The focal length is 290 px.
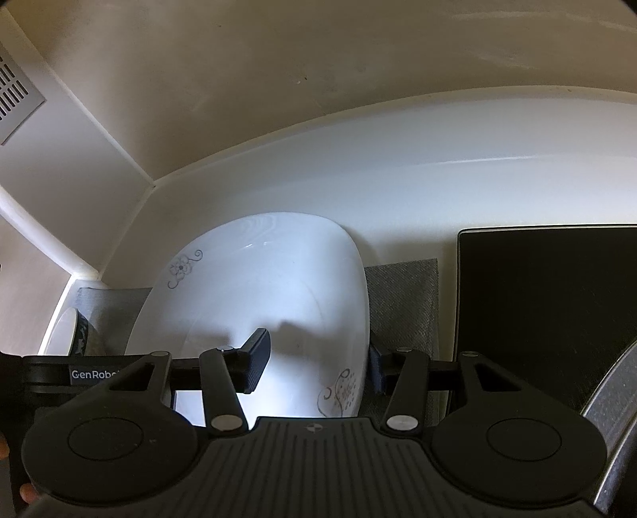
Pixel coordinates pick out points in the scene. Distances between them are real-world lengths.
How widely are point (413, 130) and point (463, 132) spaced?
0.160 ft

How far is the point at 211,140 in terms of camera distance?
412 millimetres

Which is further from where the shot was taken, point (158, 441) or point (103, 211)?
point (103, 211)

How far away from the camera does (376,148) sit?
252mm

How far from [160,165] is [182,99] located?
6.33 inches

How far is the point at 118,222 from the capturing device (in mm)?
462

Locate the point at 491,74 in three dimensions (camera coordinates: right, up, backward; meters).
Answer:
(0.186, 0.196, -0.212)

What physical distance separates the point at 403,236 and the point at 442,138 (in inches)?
4.24

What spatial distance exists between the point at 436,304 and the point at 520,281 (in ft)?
0.17

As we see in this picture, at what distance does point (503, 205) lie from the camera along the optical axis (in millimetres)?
166

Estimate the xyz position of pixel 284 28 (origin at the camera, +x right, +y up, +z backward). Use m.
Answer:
(-0.025, 0.256, -0.243)

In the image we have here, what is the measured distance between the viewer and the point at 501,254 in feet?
0.49

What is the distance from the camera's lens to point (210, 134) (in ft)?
1.32

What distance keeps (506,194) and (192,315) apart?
23.1 cm

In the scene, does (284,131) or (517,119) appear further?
(284,131)

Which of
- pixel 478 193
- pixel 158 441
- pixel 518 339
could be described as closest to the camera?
pixel 158 441

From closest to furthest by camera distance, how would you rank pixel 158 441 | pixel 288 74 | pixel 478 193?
1. pixel 158 441
2. pixel 478 193
3. pixel 288 74

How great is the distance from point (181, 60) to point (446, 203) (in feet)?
1.21

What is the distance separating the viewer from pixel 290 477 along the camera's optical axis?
4.3cm

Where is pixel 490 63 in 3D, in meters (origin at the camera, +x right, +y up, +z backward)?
(0.181, 0.202, -0.201)

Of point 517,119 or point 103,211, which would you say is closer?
point 517,119

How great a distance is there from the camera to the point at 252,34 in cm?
25.6

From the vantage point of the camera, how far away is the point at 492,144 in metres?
0.19
